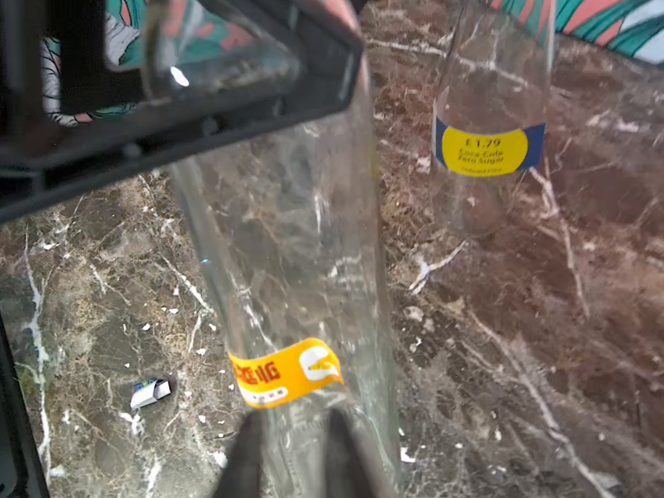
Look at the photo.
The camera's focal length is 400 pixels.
### Tell me whether the jaws would still fall short of the bottle at pixel (493, 93) once pushed 0.1 m along their axis. (yes/no)
yes

### What's the horizontal offset of the bottle at pixel (493, 93) from the tool tip in this view (metres)?
0.128 m to the right

